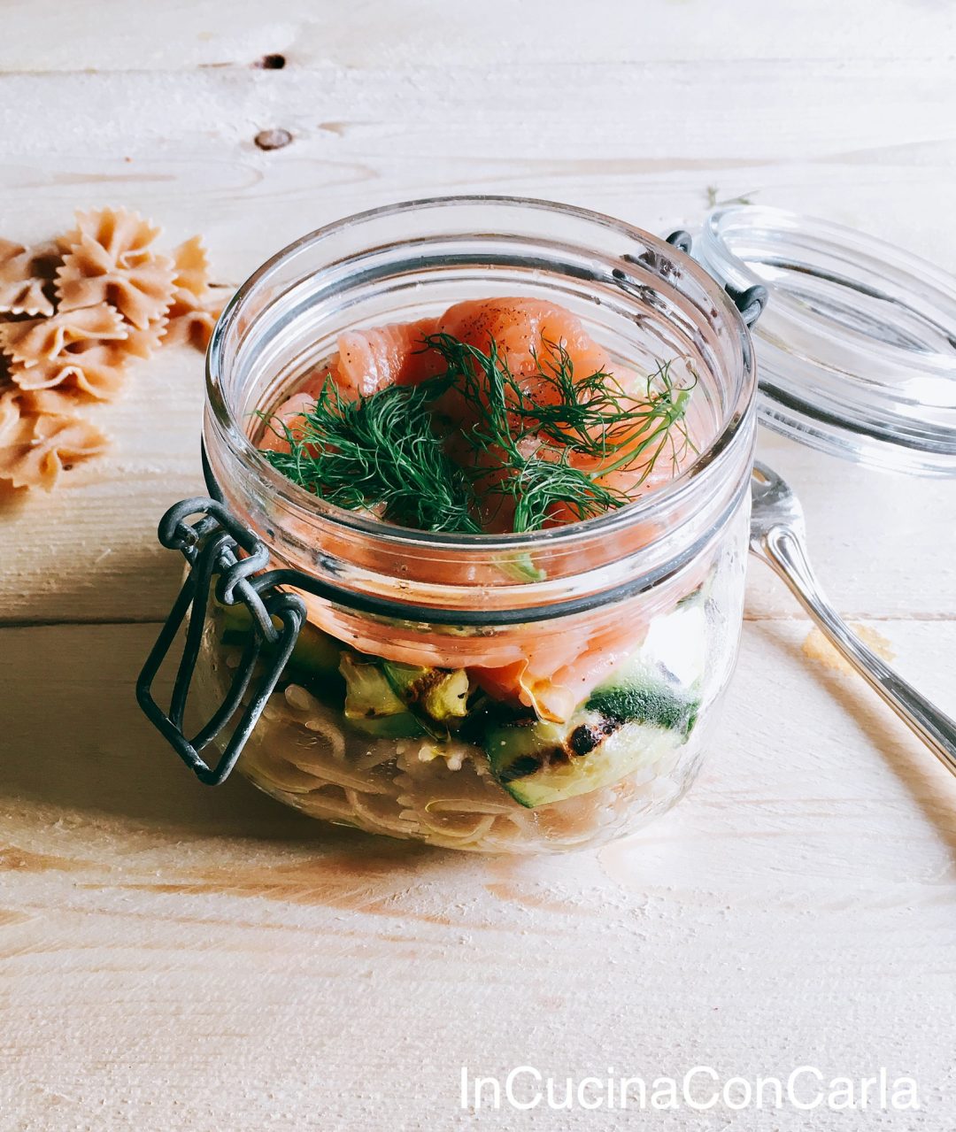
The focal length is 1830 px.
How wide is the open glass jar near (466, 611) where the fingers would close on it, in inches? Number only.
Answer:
3.9
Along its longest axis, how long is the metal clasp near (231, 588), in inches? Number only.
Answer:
1.8
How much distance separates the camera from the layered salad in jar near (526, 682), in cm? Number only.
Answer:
31.3
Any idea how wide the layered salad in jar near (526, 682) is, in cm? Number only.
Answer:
9.4
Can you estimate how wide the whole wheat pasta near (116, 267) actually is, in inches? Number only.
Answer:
1.1
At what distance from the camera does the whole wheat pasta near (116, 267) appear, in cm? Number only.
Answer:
46.9
